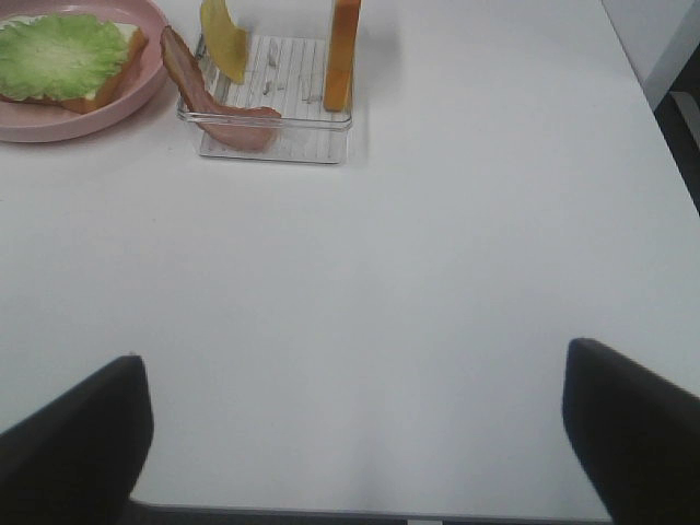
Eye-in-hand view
Of pixel (360, 416) and pixel (163, 71), the shallower in depth is pixel (360, 416).
The range from the camera to pixel (123, 53) is 47.8 cm.
The estimated distance from pixel (166, 172) to pixel (203, 119) is 5.6 cm.
Taking depth into account, pixel (360, 416) and pixel (324, 161) are 21.1 cm apart.
The estimated depth of pixel (324, 161) from the camera is 45.2 cm.
Pixel (166, 172) sits 43.8 cm from the camera.
The segment joining pixel (163, 71) and pixel (123, 223) has a length of 15.2 cm.
